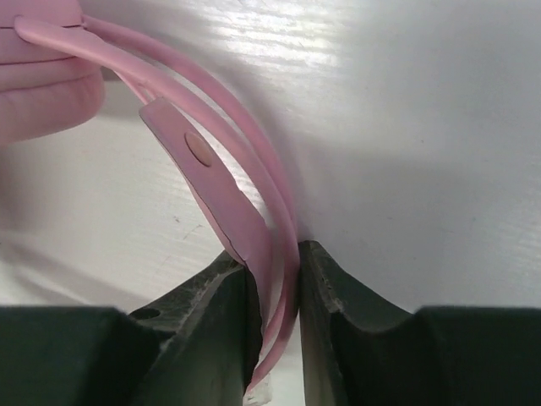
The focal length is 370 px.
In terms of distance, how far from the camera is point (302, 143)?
13.4 cm

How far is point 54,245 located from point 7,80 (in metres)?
0.109

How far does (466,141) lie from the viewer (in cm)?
12.0

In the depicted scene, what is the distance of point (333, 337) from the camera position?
0.219 feet

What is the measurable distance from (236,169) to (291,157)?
0.074 ft

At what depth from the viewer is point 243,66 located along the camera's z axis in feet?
0.427

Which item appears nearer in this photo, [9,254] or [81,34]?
[81,34]

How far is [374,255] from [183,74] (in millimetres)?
98

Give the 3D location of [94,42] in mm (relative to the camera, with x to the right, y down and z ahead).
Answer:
(-50, -46, 105)

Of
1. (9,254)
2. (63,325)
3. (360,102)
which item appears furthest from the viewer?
(9,254)

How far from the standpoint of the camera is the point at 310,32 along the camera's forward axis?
0.120 meters

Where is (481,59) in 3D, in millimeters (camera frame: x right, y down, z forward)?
(66, -45, 110)

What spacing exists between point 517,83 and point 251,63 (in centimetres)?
8.7

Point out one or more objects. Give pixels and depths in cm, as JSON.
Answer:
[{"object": "headband", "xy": [219, 186], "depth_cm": 11.7}]

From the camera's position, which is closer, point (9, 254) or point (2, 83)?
point (2, 83)

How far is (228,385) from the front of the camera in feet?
0.293

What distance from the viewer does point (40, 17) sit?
10.4cm

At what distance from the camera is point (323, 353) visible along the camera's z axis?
0.259 ft
